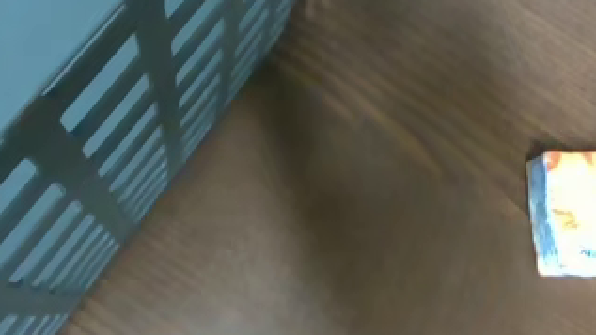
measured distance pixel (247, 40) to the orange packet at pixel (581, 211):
219 mm.
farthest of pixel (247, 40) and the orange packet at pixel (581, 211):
The orange packet at pixel (581, 211).
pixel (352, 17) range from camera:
399 mm.
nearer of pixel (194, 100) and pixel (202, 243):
Pixel (194, 100).
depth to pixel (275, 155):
368 mm.
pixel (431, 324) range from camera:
346 mm.
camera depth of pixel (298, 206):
361 mm.
